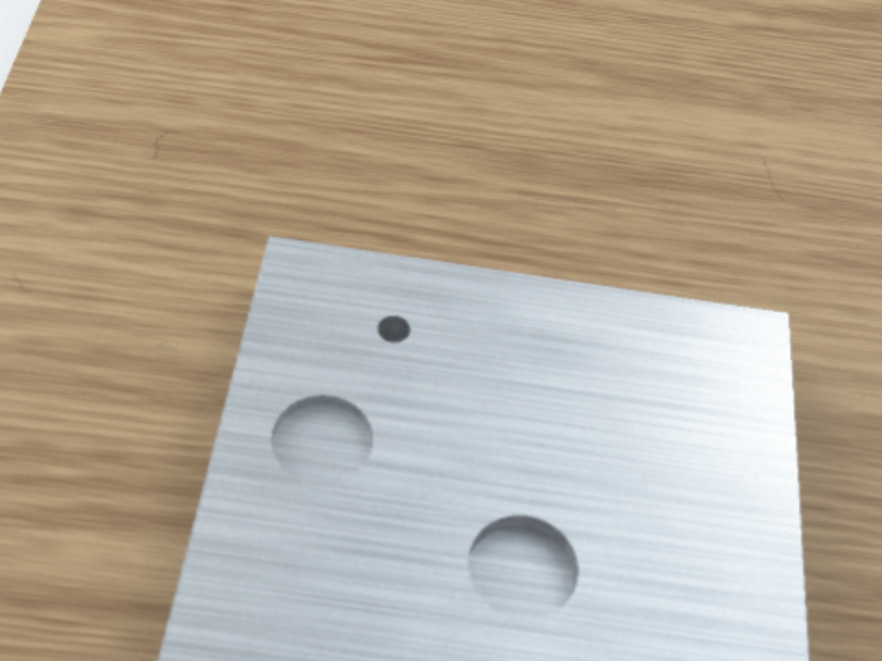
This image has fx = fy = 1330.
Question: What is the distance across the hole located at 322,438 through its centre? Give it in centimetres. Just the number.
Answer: 2.0

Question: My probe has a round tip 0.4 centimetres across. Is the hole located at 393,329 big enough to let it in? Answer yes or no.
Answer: Yes

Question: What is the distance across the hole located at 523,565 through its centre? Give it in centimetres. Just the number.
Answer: 2.1

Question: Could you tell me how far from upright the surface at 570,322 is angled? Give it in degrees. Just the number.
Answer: 90

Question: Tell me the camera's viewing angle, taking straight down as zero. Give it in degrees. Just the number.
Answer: 35

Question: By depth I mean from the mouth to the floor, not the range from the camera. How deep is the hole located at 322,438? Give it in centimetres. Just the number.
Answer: 0.4

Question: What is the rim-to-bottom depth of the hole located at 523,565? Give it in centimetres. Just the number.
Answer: 0.5

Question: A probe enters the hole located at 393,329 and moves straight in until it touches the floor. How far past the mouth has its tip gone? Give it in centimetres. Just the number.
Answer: 0.7

